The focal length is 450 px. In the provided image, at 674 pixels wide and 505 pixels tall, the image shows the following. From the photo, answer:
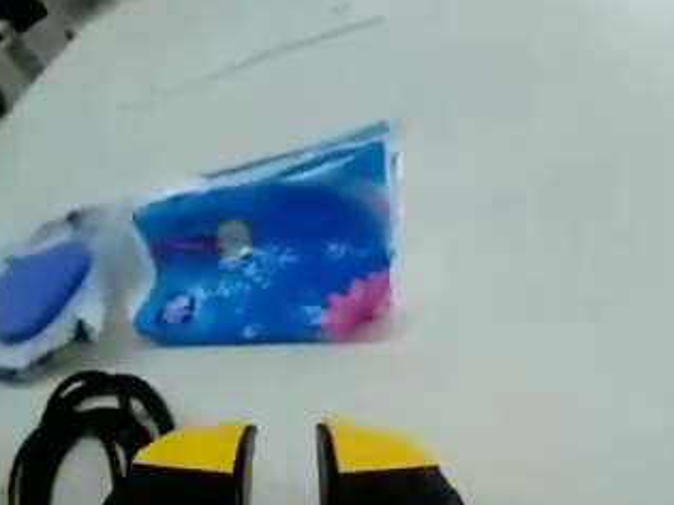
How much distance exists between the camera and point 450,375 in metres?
0.147

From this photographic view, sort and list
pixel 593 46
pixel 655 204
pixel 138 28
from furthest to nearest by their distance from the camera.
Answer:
pixel 138 28
pixel 593 46
pixel 655 204

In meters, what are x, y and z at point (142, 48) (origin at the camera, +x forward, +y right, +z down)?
(0.521, -0.256, -0.272)

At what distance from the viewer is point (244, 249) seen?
8.07 inches

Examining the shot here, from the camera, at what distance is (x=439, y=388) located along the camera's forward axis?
0.146 meters

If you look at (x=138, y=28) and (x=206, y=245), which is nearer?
(x=206, y=245)

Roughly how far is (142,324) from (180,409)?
50mm

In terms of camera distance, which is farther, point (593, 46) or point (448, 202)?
point (593, 46)

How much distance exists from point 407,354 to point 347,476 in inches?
2.74

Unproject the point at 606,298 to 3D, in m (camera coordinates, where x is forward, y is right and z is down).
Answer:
(0.139, 0.095, 0.018)

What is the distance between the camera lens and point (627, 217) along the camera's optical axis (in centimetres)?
15.2

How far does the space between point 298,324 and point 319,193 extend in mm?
55

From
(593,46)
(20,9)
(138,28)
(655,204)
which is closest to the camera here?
(655,204)

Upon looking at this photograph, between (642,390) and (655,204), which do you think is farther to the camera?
(655,204)

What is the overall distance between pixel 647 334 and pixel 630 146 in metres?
0.088

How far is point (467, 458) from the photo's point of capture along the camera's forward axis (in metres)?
0.128

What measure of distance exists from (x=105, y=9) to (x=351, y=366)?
2.725m

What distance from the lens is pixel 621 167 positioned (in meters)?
0.164

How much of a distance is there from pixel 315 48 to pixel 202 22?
0.251 metres

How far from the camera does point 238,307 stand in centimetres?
19.1

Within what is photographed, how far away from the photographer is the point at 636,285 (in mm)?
136

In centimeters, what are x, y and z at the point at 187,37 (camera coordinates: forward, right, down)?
(46.7, -17.1, -25.1)

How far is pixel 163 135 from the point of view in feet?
1.077
